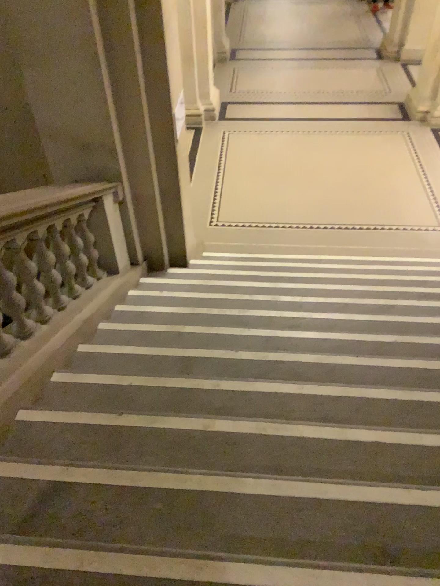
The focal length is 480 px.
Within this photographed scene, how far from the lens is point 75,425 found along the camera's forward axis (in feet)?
6.67

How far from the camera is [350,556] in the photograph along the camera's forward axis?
1.45m

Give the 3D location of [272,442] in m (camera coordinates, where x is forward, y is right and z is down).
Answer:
(1.94, 0.21, 0.62)

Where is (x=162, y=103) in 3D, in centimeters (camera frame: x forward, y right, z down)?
(351, -41, -133)

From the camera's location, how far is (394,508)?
1.58 metres

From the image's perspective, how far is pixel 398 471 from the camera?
1.77 metres

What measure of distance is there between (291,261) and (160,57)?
222 centimetres

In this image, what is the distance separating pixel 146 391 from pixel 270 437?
68 cm

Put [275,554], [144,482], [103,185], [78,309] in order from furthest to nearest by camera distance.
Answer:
[103,185]
[78,309]
[144,482]
[275,554]

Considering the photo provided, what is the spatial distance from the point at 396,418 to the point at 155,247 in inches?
106

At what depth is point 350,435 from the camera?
1989mm

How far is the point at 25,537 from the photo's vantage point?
1.43 metres

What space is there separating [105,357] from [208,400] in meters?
0.73

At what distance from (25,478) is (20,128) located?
266 cm

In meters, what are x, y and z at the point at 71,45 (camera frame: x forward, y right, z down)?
(2.95, -0.90, -1.47)

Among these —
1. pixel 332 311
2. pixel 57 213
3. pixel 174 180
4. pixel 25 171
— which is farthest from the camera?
pixel 174 180

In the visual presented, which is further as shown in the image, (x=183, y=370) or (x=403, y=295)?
(x=403, y=295)

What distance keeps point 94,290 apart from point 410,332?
6.86 ft

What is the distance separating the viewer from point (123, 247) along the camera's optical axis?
3883 millimetres

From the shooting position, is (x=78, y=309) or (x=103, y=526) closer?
(x=103, y=526)

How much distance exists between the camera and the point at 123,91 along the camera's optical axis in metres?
3.32

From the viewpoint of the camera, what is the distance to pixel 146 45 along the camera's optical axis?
3.19 m

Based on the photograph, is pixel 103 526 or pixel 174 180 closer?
pixel 103 526
